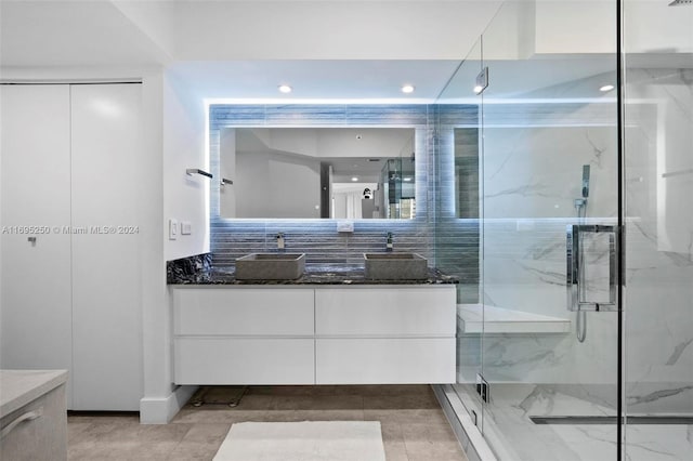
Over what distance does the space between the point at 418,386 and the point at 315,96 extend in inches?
92.8

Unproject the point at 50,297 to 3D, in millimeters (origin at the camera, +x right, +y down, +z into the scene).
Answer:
(-1835, 413, 2213)

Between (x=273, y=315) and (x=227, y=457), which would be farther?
(x=273, y=315)

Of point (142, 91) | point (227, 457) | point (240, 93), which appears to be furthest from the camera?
point (240, 93)

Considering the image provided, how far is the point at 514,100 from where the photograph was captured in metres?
1.65

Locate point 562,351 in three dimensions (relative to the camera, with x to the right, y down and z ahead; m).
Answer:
(0.88, 0.49, 1.45)

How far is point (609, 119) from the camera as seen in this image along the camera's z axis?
1.20m

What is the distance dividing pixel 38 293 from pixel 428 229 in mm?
2723

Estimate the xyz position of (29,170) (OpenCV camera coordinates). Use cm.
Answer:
(-195, -37, 220)

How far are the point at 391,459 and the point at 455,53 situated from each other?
7.57 feet

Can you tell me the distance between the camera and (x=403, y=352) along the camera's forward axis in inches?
87.2

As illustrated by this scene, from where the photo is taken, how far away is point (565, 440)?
1396 millimetres

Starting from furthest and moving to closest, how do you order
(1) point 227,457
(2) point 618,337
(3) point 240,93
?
1. (3) point 240,93
2. (1) point 227,457
3. (2) point 618,337

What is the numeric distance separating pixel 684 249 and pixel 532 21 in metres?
1.13

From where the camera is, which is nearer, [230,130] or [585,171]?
[585,171]

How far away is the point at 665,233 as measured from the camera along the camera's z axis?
1357mm

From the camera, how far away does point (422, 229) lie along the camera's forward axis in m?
2.96

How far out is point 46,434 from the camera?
961mm

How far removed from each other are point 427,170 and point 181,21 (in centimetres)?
200

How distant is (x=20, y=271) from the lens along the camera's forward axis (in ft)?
7.23

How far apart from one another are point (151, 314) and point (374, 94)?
2164mm

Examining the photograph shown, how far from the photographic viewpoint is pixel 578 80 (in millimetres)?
1364

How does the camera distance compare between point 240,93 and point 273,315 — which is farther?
point 240,93
